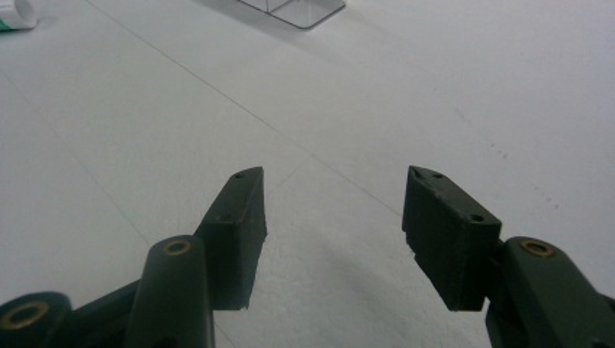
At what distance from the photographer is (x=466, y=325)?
0.416 ft

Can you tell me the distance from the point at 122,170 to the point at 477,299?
0.592 feet

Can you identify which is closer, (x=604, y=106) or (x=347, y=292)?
(x=347, y=292)

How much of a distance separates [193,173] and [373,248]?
104 millimetres

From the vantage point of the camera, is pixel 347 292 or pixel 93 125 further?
pixel 93 125

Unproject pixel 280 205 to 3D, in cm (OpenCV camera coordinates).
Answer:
(-1.3, 1.6, 16.2)

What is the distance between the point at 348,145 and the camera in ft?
0.602

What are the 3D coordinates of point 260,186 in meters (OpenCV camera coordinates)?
(-0.014, 0.004, 0.097)

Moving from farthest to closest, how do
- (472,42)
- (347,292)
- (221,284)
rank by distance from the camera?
(472,42), (347,292), (221,284)

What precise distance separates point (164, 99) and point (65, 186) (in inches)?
3.09

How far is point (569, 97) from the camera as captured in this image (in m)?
0.203

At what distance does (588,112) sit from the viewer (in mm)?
194

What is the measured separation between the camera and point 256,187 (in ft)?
0.300

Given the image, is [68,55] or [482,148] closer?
[482,148]

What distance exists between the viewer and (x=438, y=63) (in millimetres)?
226

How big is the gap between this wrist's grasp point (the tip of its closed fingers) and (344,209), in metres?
0.049

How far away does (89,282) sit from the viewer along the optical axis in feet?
0.463

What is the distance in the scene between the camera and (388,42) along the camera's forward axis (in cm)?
24.2

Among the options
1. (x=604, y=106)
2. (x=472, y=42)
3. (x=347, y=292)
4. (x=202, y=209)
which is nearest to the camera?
(x=347, y=292)

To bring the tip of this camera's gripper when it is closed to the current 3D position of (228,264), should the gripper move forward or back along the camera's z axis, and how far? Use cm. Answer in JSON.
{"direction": "back", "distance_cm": 4.1}

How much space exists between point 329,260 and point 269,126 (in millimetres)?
91

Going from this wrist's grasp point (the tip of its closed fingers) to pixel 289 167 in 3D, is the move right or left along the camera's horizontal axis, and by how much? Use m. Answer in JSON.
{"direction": "left", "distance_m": 0.019}

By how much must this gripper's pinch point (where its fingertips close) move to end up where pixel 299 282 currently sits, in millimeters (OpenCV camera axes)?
(-12, 41, 26)

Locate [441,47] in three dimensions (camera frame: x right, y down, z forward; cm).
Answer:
(10.2, -9.6, 23.8)

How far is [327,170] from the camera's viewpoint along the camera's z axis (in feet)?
0.569

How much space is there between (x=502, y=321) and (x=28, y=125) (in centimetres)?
26.5

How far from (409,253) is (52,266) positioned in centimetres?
16.6
